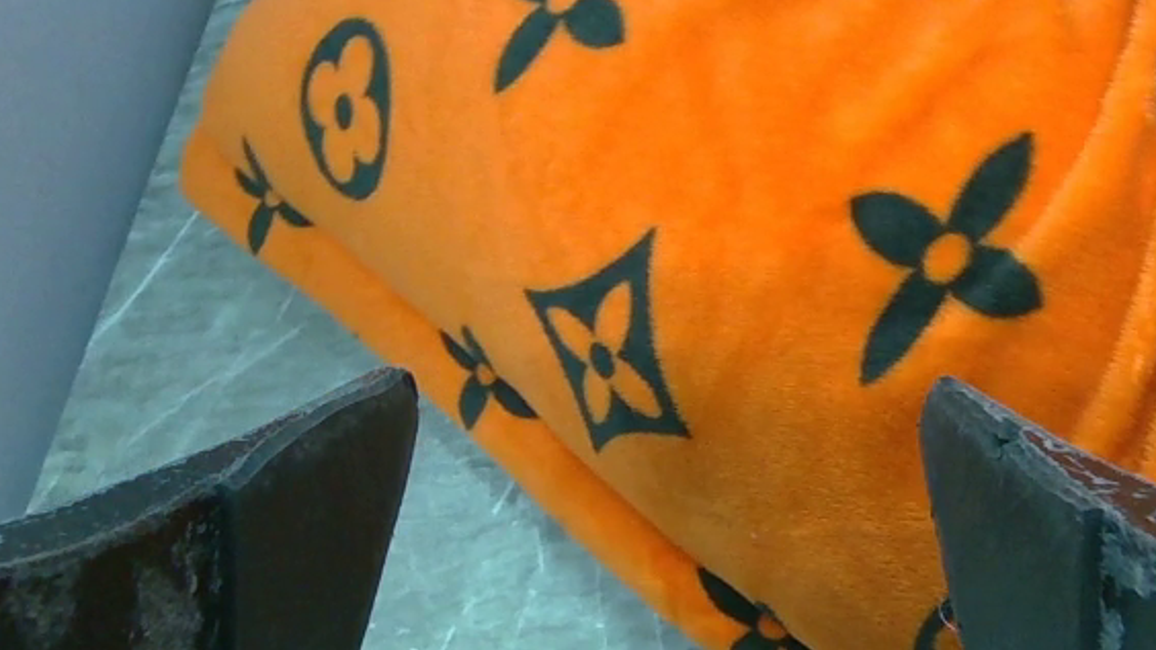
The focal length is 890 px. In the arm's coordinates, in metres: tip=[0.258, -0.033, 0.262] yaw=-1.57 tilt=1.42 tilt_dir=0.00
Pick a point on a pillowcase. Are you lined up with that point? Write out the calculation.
Pillowcase: pixel (759, 134)
Spot straight below the gripper: (677, 591)
Offset right in the picture ≈ 0.020 m
Offset up in the picture ≈ 0.084 m
Picture right, in the arm's axes = (cos(yaw), sin(yaw)) = (cos(-1.57), sin(-1.57)) = (0.001, -1.000)
Picture up, in the arm's axes = (-sin(yaw), cos(yaw)) = (1.000, 0.001)
Move = offset right × picture right + offset up × picture up = 0.020 × (0.001, -1.000) + 0.084 × (1.000, 0.001) = (0.084, -0.020) m
Target = tip + move = (0.258, -0.033) + (0.084, -0.020) = (0.342, -0.053) m
Distance to move = √(0.084² + (-0.020)²) = 0.086 m
Lined up (within 0.02 m)? 0.086 ≥ 0.02, so no
